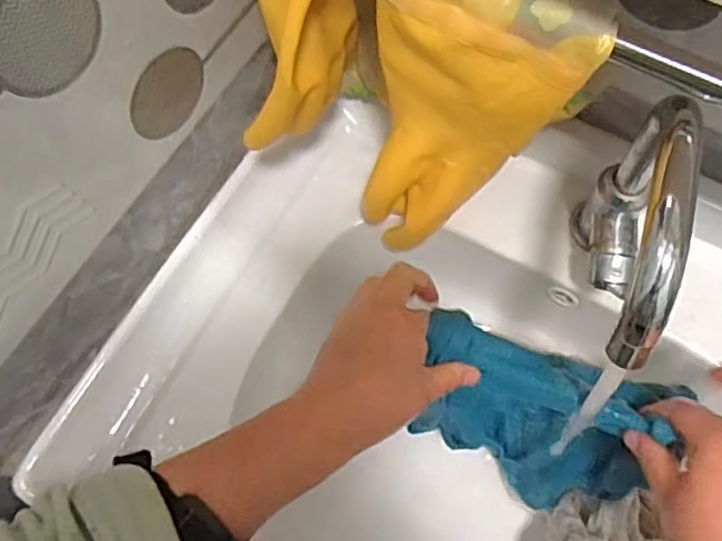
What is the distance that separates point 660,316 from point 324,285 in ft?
1.137

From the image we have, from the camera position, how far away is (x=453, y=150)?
0.467m

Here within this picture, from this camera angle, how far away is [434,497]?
63.8cm

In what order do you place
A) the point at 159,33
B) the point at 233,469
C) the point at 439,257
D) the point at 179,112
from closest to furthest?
the point at 233,469, the point at 159,33, the point at 179,112, the point at 439,257

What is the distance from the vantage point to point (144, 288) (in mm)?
574

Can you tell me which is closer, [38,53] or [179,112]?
[38,53]

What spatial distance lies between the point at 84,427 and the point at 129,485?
0.215 metres

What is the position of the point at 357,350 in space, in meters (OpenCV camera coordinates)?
(-0.001, 0.050, 0.417)

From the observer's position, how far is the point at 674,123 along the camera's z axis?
1.121 ft

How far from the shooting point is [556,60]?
0.349 m

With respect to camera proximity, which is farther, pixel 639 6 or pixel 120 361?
pixel 120 361

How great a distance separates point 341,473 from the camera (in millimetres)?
642

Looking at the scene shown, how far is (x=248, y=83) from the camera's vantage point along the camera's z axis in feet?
1.840

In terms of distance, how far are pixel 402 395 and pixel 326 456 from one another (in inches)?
2.36

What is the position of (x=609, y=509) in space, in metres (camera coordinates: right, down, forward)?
(0.197, 0.188, 0.519)

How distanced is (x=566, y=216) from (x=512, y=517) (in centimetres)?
28.2

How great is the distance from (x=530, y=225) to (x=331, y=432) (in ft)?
0.962

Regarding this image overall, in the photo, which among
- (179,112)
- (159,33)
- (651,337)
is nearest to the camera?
(651,337)

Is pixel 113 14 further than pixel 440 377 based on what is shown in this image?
No

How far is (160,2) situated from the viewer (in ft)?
1.388

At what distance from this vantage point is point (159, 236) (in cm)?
56.6

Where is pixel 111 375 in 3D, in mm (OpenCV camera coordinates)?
(-202, 84, 567)

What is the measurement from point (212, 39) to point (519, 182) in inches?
11.67
